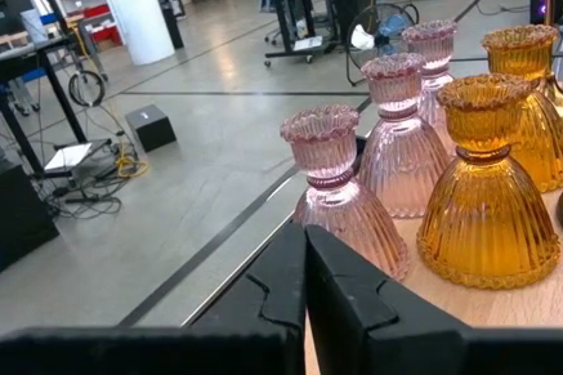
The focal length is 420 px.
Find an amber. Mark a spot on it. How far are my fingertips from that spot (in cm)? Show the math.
Where the fingertips would meet: at (305, 241), depth ≈ 11.0 cm
Amber: at (518, 47), depth ≈ 24.2 cm
Ahead = object depth − fingertip depth = 24.2 − 11.0 = 13.2 cm
Right of the fingertips ≈ 13.7 cm
Down from the fingertips ≈ -9.0 cm
Total distance = √(ahead² + right² + down²) = √(13.2² + 13.7² + (-9.0)²) = 21.0 cm
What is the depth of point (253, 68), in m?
4.255
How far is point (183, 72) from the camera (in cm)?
488.4
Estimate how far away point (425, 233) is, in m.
0.233
